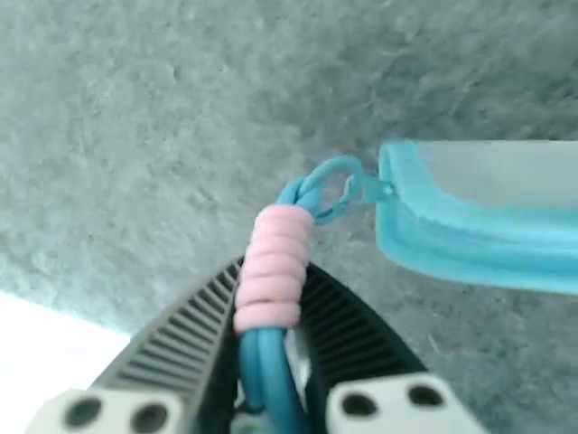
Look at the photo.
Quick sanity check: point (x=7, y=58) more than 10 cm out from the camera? Yes
